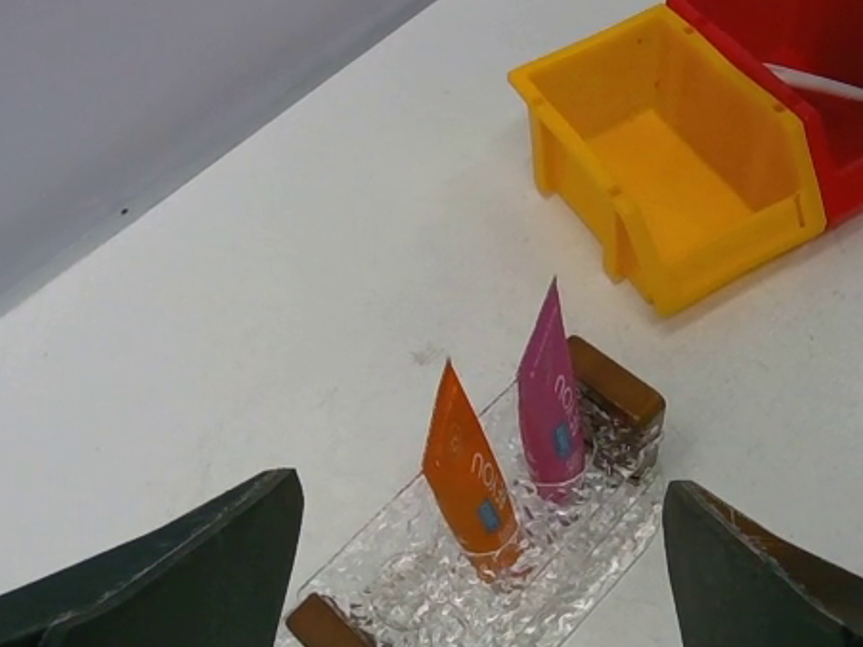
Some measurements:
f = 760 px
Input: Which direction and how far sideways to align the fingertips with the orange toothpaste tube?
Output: Left: 1.2 cm
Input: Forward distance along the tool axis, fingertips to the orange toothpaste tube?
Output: 8.0 cm
